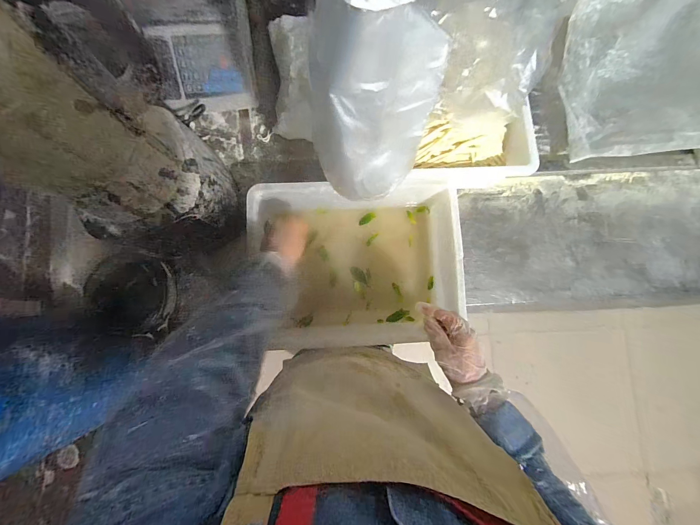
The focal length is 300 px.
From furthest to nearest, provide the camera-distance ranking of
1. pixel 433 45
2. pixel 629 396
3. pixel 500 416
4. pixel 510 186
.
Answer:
pixel 629 396 > pixel 510 186 > pixel 500 416 > pixel 433 45

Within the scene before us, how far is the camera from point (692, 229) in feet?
2.060

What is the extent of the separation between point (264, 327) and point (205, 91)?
475 mm

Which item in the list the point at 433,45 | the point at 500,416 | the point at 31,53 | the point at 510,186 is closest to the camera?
the point at 31,53

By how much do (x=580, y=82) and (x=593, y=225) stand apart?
0.295 m

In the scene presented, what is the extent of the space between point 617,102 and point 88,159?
34.17 inches

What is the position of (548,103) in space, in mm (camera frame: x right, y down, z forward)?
(425, -340, 645)

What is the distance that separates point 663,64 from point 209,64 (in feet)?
2.847

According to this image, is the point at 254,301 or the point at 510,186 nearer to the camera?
the point at 254,301

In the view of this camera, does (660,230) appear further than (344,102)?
Yes

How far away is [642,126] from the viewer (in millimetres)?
570

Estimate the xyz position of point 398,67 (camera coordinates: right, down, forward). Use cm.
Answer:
(4.4, -17.7, 27.3)

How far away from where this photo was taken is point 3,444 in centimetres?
35.7

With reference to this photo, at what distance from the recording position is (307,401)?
1.001 ft

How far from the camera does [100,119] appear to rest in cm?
28.0

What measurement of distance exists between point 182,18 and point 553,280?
82.9 cm

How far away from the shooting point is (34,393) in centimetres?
38.6

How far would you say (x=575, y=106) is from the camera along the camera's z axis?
61.7 centimetres

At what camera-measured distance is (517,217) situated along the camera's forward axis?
0.623 meters

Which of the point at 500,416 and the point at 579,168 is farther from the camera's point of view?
the point at 579,168

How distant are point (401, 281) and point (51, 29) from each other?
0.523 meters

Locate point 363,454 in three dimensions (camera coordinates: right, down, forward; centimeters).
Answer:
(1.0, 14.7, 23.1)

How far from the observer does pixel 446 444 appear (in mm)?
273
